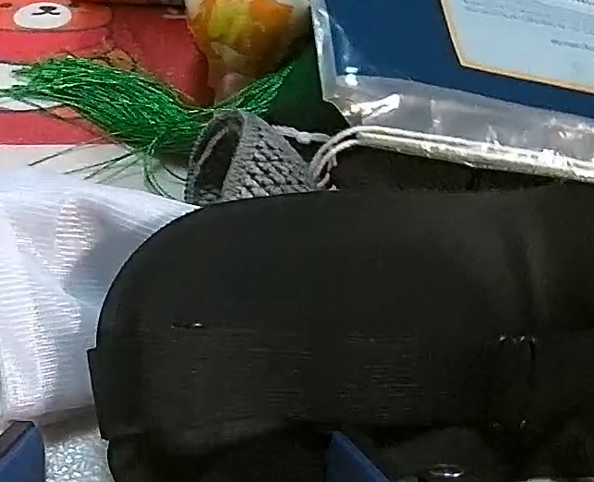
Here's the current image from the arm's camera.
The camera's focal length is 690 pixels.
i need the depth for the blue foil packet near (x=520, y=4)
8.4 inches

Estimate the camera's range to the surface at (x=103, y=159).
9.2 inches

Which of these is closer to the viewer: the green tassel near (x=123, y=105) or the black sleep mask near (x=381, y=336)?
The black sleep mask

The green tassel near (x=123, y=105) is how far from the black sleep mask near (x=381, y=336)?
5.8 inches

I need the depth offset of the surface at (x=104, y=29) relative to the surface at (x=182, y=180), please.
2.4 inches

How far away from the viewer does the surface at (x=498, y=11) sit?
8.2 inches

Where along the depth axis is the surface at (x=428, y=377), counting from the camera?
6.2 inches

